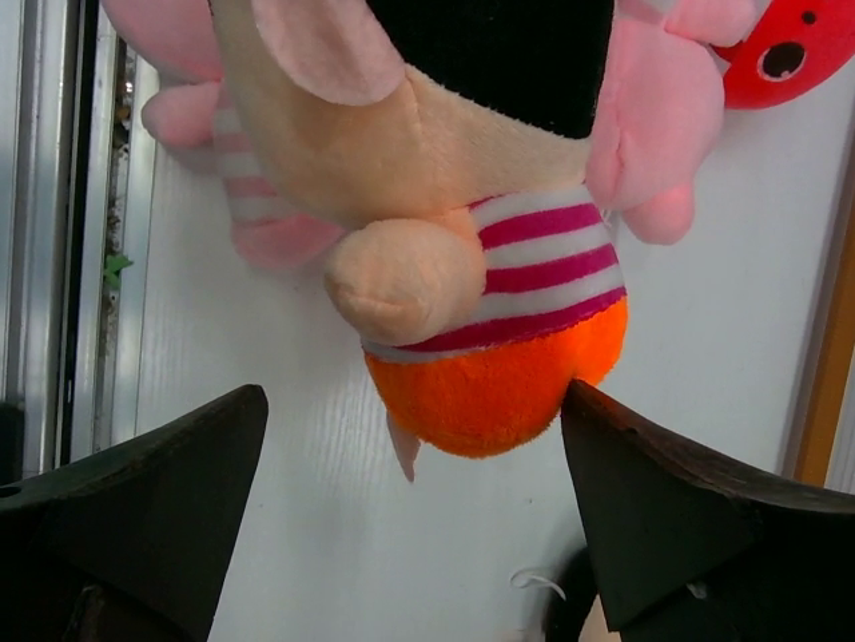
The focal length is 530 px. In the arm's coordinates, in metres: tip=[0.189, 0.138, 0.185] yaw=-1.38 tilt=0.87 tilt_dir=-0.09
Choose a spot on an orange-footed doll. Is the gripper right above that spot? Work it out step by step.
Orange-footed doll: at (422, 126)
Going straight down, the gripper lands at: (411, 393)
Gap right in the image ≈ -0.007 m (as if seen from straight overhead; perspective puts the point's pixel right of the landing spot)
Gap up in the image ≈ 0.062 m
Image right, in the arm's axes = (cos(yaw), sin(yaw)) = (cos(-1.38), sin(-1.38)) = (0.190, -0.982)
Image up, in the arm's axes = (-sin(yaw), cos(yaw)) = (0.982, 0.190)
Move = gap right × image right + gap up × image up = -0.007 × (0.190, -0.982) + 0.062 × (0.982, 0.190) = (0.060, 0.019) m
Target = tip + move = (0.189, 0.138) + (0.060, 0.019) = (0.249, 0.157) m
Distance to move = √(0.060² + 0.019²) = 0.063 m
Lined up (within 0.02 m)? 0.063 ≥ 0.02, so no
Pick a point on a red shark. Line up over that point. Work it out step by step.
Red shark: at (799, 43)
Going straight down, the gripper lands at: (411, 393)
Gap right in the image ≈ 0.245 m
Gap up in the image ≈ 0.163 m
Image right, in the arm's axes = (cos(yaw), sin(yaw)) = (cos(-1.38), sin(-1.38)) = (0.190, -0.982)
Image up, in the arm's axes = (-sin(yaw), cos(yaw)) = (0.982, 0.190)
Move = gap right × image right + gap up × image up = 0.245 × (0.190, -0.982) + 0.163 × (0.982, 0.190) = (0.207, -0.210) m
Target = tip + move = (0.189, 0.138) + (0.207, -0.210) = (0.396, -0.072) m
Distance to move = √(0.207² + (-0.210)²) = 0.295 m
Lined up before moving (within 0.02 m)? 0.295 ≥ 0.02, so no
